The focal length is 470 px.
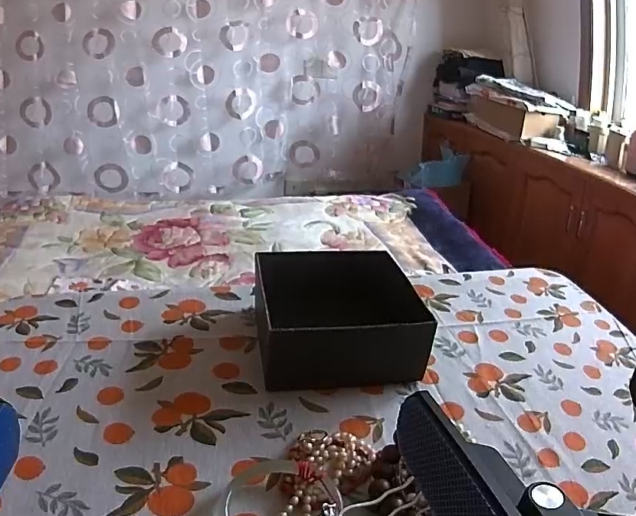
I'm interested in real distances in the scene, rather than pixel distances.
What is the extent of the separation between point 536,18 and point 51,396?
2472 mm

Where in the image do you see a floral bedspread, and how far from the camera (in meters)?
[172, 236], 1.254 meters

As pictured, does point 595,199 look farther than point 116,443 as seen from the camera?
Yes

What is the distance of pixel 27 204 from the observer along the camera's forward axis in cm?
127.7

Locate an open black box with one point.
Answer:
(340, 321)

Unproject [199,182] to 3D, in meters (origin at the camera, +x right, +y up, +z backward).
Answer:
(-0.561, 0.365, -2.195)

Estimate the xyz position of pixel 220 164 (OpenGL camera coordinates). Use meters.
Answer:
(-0.458, 0.451, -2.193)

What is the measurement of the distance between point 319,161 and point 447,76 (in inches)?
32.22

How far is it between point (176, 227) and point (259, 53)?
3.733ft

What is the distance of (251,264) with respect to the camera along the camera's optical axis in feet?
3.750

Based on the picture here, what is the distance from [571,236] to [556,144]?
1.363 feet

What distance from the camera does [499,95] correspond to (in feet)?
5.951

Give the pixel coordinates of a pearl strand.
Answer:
(313, 472)

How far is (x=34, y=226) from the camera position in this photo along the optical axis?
45.44 inches

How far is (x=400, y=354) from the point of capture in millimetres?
346

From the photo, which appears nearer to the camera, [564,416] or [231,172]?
[564,416]

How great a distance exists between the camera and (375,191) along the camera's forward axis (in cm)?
241.5

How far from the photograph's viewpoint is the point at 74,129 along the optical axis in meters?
1.901

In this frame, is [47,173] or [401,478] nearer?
[401,478]

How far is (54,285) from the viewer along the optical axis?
36.32 inches
